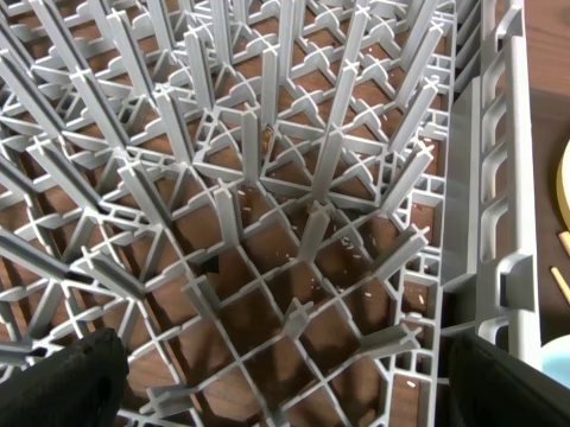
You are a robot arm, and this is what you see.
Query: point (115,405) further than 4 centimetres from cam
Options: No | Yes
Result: Yes
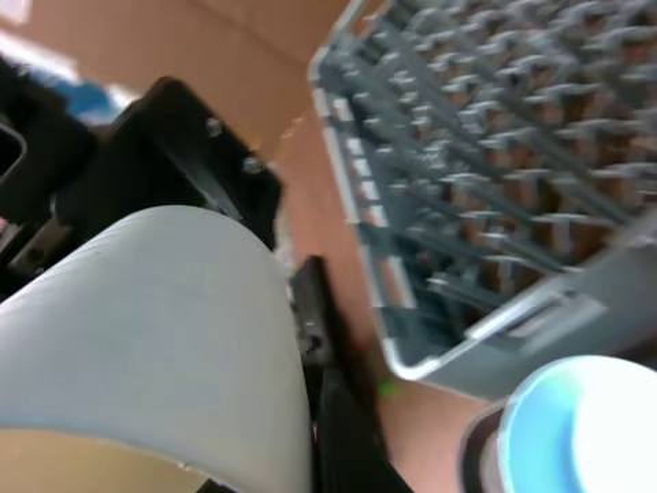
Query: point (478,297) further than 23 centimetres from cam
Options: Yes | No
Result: Yes
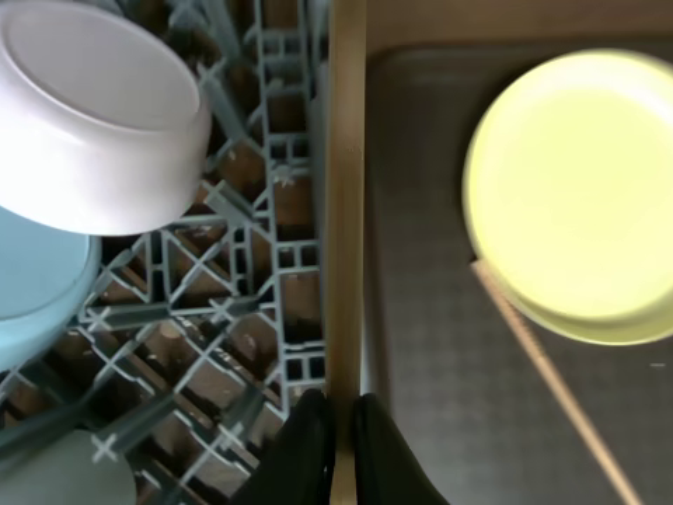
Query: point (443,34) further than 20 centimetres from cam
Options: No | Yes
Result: Yes
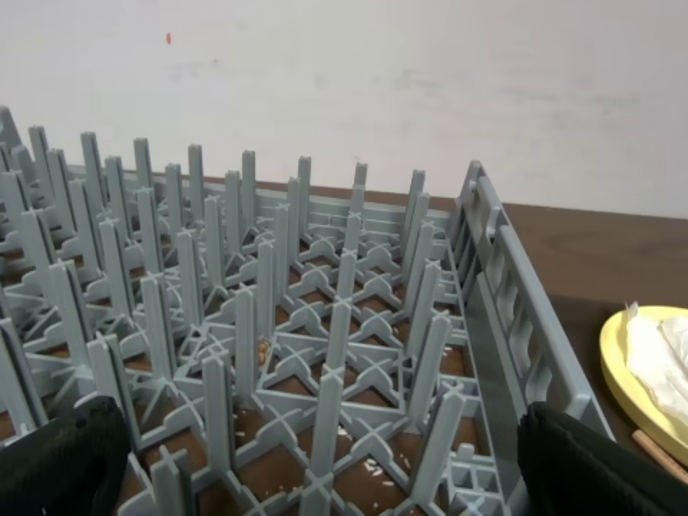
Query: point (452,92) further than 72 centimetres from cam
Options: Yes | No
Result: No
